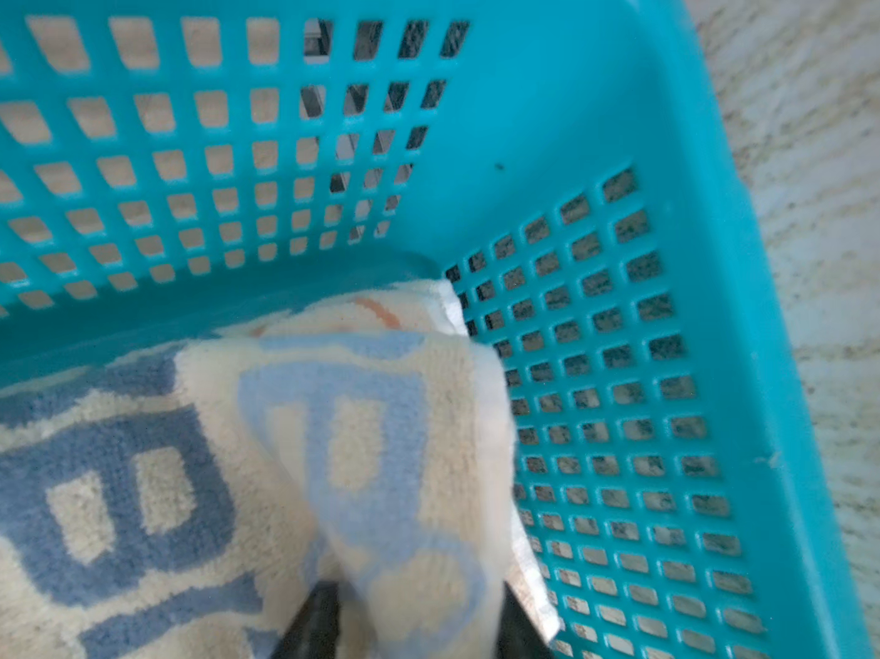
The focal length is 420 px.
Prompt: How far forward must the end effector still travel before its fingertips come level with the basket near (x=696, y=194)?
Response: 1.7 inches

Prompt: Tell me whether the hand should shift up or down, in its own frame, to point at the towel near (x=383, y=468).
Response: Up

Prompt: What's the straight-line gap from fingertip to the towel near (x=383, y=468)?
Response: 1.3 inches

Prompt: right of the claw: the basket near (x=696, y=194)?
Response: Yep

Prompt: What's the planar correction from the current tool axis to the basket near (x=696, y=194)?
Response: 2.7 inches to the right; 3.0 inches up

